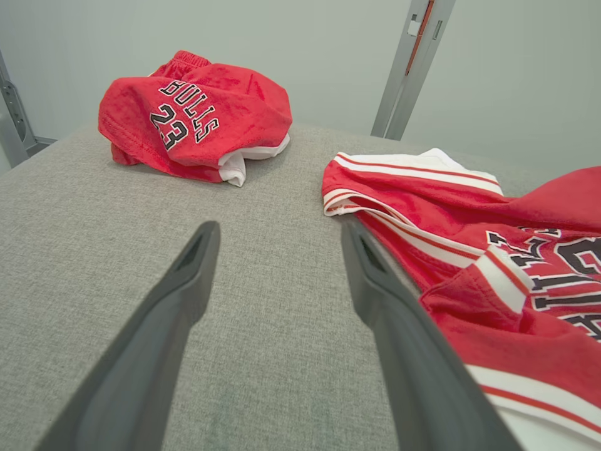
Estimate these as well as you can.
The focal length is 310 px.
The shorts at pixel (196, 118) — how wide is it in reality? Roughly is fine. Don't use digits. twelve centimetres
So how long's the shorts at pixel (196, 118)? Roughly is fine. Don't use digits. eighteen centimetres
The jersey at pixel (559, 206) and the shorts at pixel (196, 118): distance? Roughly is fine. Don't use digits. thirty-two centimetres
